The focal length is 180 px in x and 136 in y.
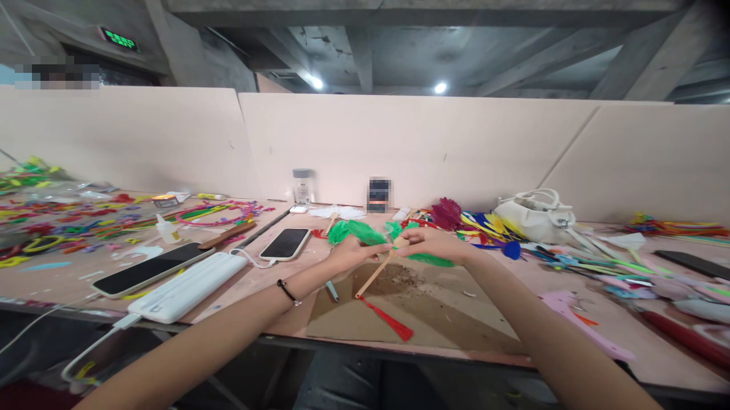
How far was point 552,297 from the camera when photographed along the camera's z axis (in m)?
0.316

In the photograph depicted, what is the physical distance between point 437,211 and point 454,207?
0.198ft

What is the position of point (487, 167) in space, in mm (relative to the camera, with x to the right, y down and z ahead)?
(452, -184, 643)

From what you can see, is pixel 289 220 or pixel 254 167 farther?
pixel 254 167

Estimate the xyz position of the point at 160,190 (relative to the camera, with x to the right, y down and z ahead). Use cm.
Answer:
(-88.5, -9.7, 81.2)

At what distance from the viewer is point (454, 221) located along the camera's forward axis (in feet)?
2.010

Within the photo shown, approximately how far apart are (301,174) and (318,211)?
190 millimetres

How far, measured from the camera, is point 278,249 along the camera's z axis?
1.417ft

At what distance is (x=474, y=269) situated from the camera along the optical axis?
266 millimetres

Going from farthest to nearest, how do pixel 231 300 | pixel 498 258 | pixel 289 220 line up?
pixel 289 220 > pixel 498 258 > pixel 231 300

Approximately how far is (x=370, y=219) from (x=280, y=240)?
306 mm

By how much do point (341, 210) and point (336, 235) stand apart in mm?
189

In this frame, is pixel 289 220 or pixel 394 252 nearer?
pixel 394 252

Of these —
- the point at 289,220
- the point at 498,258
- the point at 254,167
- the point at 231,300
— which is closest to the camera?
the point at 231,300

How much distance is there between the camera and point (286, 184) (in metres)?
0.758

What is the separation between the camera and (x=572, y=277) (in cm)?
41.1

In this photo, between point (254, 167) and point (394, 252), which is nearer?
point (394, 252)

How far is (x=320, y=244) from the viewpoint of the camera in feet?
1.575

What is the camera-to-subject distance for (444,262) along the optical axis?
12.80 inches

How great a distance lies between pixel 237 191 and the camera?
807mm

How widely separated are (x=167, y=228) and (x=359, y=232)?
0.489 m

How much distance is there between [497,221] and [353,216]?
481 mm

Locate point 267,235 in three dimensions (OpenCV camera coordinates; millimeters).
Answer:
(-257, 108, 514)
